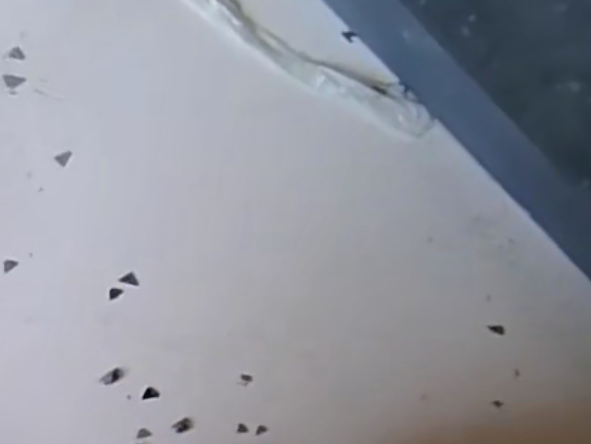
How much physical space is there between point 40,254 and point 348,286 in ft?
0.546

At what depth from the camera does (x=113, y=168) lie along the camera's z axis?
423 mm

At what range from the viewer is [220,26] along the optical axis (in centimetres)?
45.0

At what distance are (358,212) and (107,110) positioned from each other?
0.146 meters

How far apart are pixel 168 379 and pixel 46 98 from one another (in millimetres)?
162

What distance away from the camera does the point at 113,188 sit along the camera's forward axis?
0.421 metres

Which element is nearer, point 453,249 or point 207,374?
point 207,374

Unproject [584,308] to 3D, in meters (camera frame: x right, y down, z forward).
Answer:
(0.159, 0.050, 0.483)

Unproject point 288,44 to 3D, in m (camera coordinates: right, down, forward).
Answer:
(-0.006, -0.096, 0.461)

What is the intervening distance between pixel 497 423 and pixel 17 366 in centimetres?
26.4

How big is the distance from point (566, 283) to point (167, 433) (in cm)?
23.7

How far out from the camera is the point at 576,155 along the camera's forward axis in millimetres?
436

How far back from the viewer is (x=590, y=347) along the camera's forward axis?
48.3 cm

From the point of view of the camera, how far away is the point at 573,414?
0.479 meters

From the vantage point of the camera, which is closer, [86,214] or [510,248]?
[86,214]

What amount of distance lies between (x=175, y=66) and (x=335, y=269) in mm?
139

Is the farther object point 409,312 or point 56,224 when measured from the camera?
point 409,312

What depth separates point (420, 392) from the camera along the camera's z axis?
1.490 ft

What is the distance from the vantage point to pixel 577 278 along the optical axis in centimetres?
48.2

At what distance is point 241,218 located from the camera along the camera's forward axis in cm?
43.9

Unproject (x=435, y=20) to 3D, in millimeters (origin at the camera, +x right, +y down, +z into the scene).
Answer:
(65, -97, 424)
